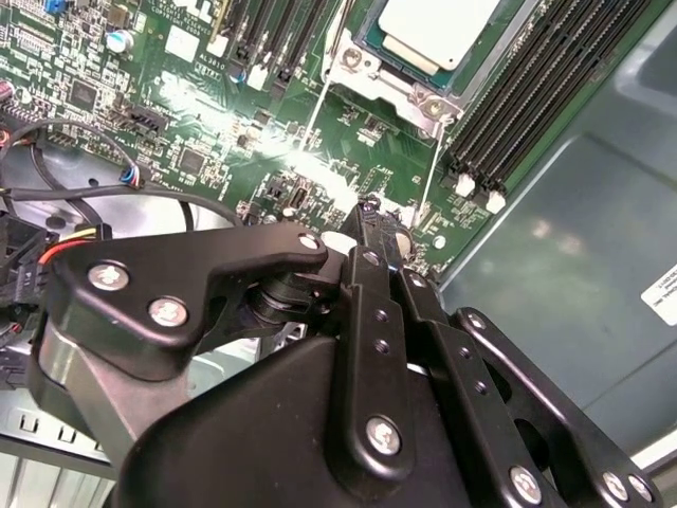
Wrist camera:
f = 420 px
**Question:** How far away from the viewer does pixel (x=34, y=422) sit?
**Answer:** 21.3 centimeters

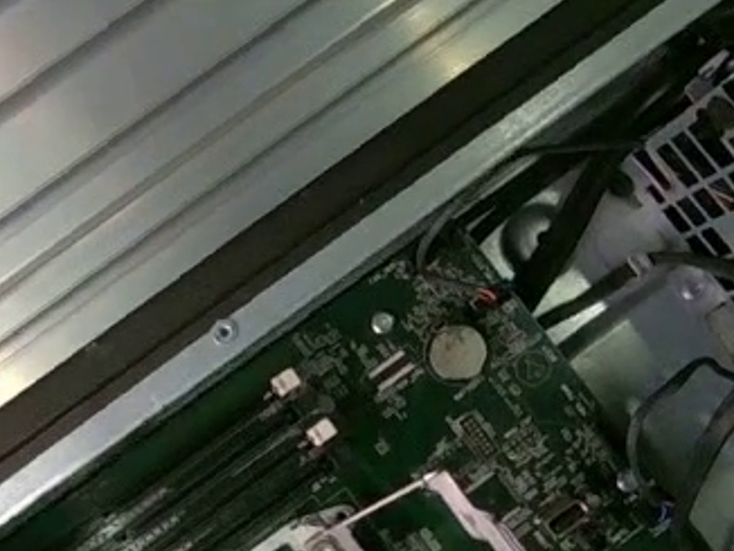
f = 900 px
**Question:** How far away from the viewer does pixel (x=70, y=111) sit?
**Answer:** 35.3 centimeters

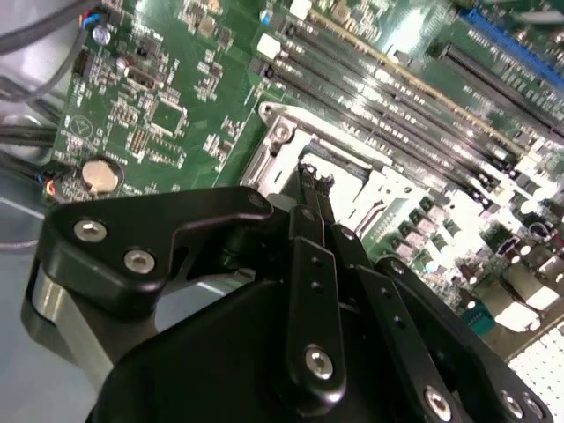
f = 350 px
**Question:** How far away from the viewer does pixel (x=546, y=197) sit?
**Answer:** 20.9 centimeters

